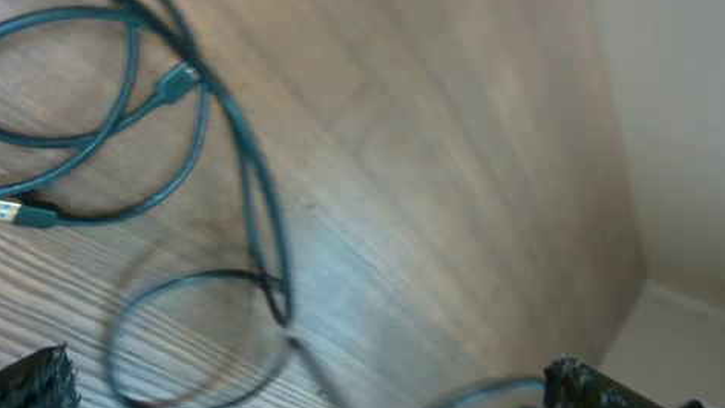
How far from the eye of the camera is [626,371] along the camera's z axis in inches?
40.23

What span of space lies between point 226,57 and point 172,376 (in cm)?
21.5

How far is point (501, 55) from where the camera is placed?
478mm

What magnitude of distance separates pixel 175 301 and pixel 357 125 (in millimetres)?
182

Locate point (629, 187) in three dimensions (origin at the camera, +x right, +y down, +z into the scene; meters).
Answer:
(0.418, -0.026, 0.821)

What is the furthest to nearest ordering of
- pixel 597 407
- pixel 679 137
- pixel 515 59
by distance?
pixel 679 137
pixel 515 59
pixel 597 407

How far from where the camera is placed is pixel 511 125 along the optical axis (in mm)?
526

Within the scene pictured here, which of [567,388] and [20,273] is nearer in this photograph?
[567,388]

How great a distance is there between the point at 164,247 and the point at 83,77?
11.0cm

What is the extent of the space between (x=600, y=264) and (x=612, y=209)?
99 millimetres

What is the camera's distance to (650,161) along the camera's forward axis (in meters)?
0.754

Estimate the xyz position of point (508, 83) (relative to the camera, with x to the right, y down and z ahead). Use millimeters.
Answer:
(141, -118, 499)

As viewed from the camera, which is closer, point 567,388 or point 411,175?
point 567,388

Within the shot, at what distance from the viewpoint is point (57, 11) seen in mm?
214

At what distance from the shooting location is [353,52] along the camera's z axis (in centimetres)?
35.3

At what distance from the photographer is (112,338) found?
29.1 cm

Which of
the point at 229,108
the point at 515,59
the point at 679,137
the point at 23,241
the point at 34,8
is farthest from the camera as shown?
the point at 679,137

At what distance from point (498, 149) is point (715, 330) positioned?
761mm

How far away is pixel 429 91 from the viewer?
16.63 inches

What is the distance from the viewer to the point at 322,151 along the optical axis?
14.24 inches

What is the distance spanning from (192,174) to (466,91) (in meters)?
0.268

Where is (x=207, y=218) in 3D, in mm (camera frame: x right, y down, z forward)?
(-100, 9, 312)
